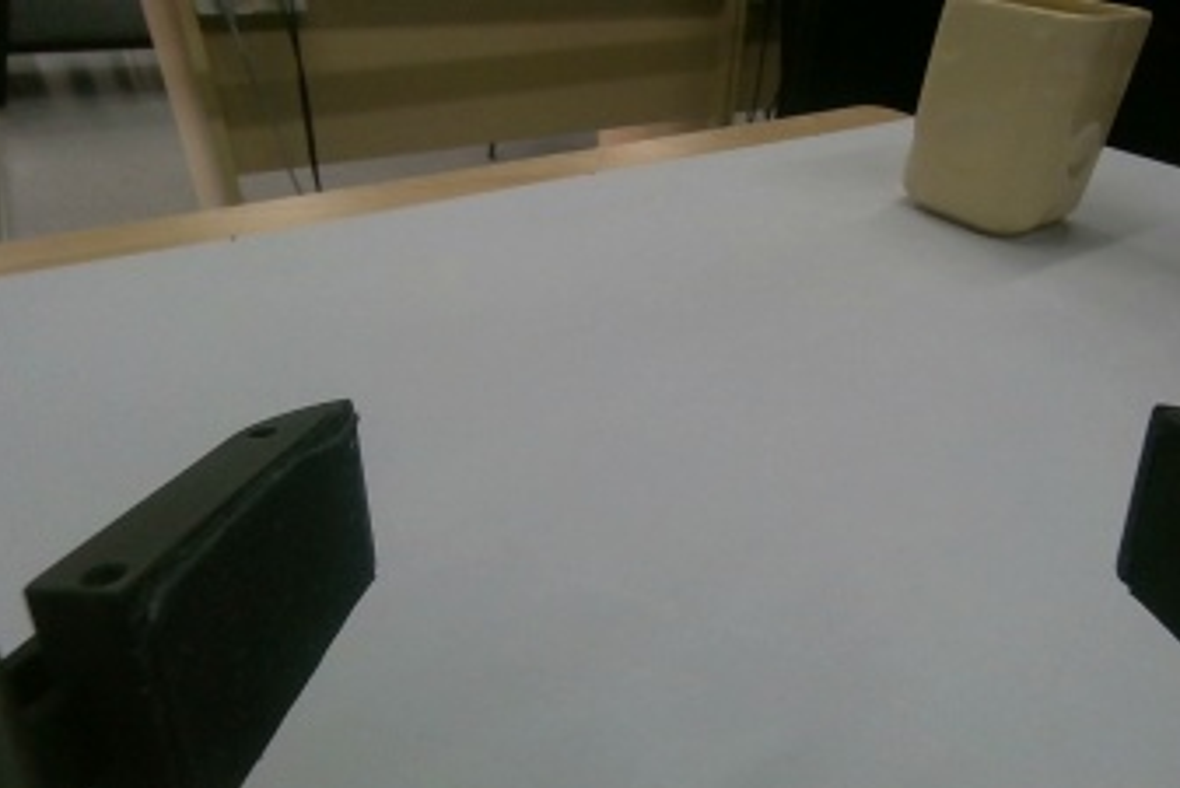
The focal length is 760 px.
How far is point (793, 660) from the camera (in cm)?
18.5
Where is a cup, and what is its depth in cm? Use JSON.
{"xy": [1034, 57], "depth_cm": 36.4}
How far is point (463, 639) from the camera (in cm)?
18.3
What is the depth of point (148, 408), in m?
0.245
